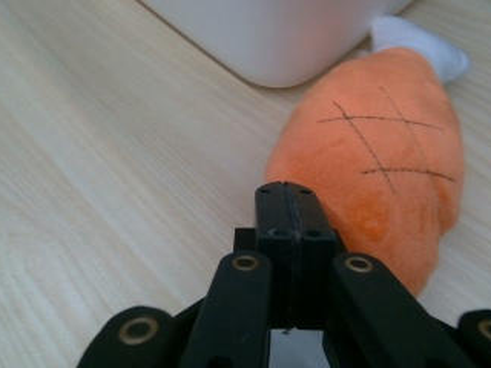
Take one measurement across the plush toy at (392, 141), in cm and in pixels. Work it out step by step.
Real size: about 6.0 cm
Edge pixels: (313, 87), (460, 188)
Size in the image = sqrt((460 - 313)^2 + (188 - 87)^2) = 178 px
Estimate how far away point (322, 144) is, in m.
0.107
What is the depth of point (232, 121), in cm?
18.4
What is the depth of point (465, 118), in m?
0.179
